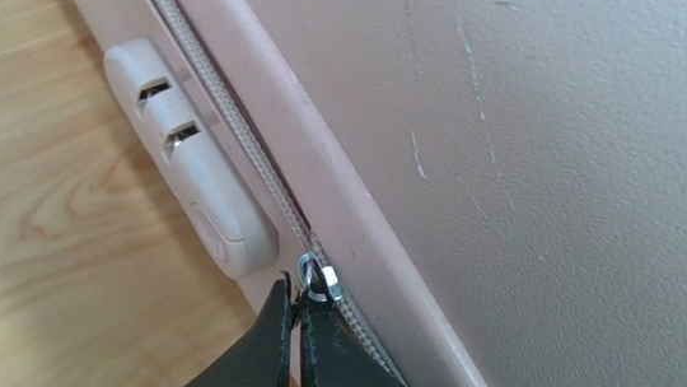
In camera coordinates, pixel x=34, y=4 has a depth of 25.7 cm.
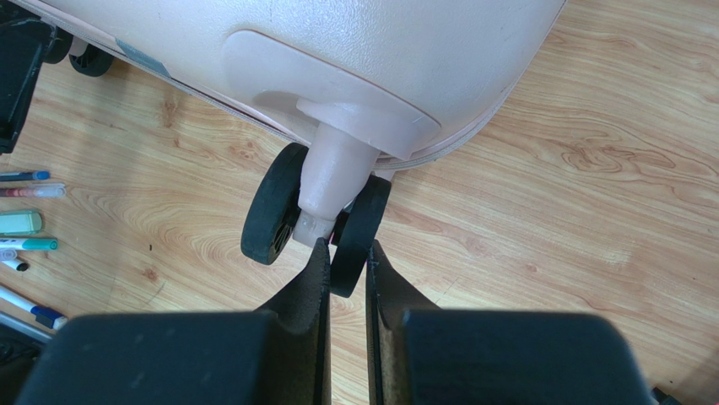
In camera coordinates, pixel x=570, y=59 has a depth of 28.7 cm.
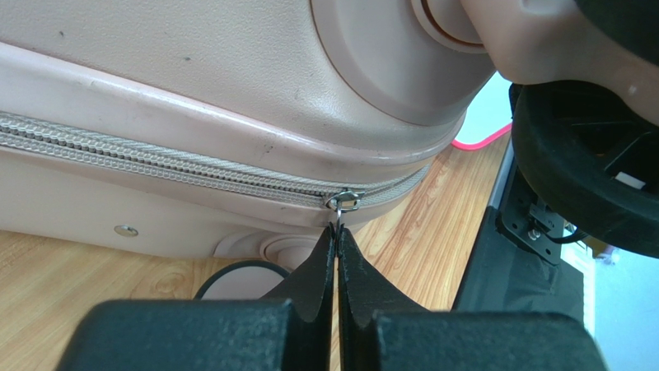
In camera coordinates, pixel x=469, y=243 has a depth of 31.3 cm.
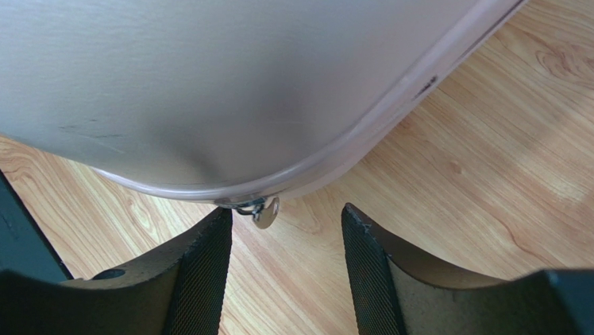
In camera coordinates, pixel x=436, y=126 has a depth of 23.9 cm.
